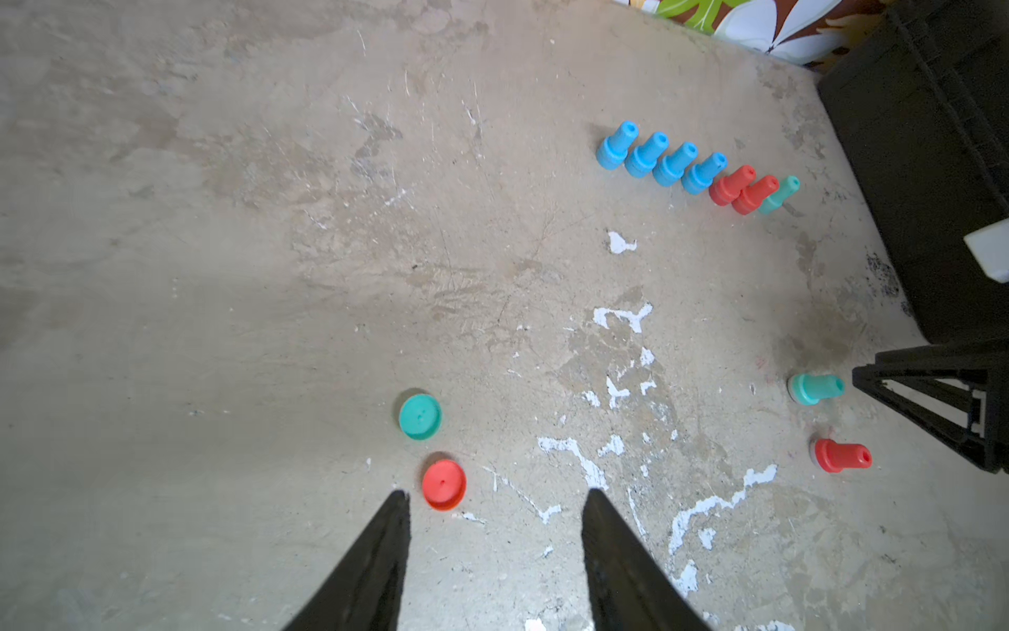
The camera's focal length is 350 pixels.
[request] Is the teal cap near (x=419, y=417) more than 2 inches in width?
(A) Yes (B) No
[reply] (B)
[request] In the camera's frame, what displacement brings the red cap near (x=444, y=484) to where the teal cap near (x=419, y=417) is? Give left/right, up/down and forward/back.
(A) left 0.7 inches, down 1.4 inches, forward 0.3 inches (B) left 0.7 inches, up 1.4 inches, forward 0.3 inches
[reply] (B)
